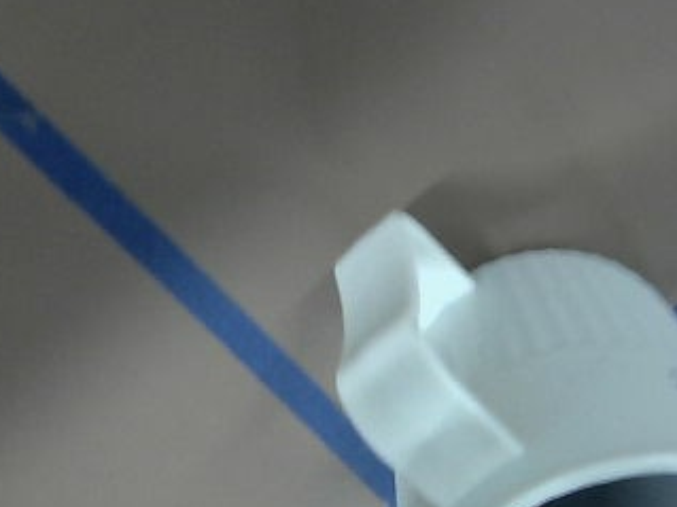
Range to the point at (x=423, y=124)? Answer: Approximately 24.6 cm.
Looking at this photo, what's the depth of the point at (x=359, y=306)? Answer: Approximately 22.9 cm.
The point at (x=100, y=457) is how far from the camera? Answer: Approximately 27.6 cm.
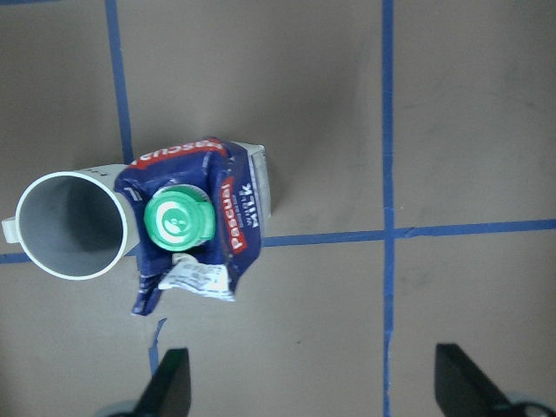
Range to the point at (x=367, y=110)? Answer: Approximately 37.1 cm.
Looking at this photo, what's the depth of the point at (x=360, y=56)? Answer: Approximately 36.1 cm.
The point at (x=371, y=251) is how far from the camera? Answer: Approximately 39.8 cm.
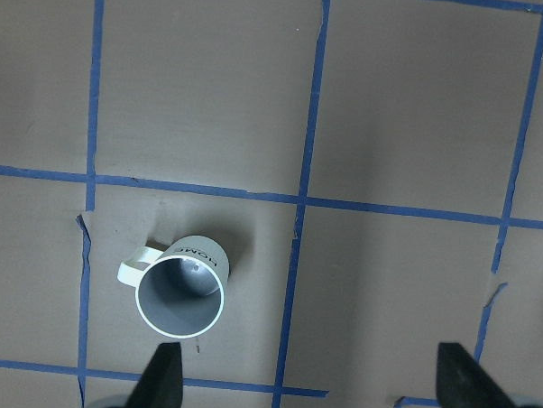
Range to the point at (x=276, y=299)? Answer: Approximately 50.3 cm.
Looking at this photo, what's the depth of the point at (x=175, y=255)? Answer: Approximately 39.9 cm.
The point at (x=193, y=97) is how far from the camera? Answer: Approximately 46.5 cm.
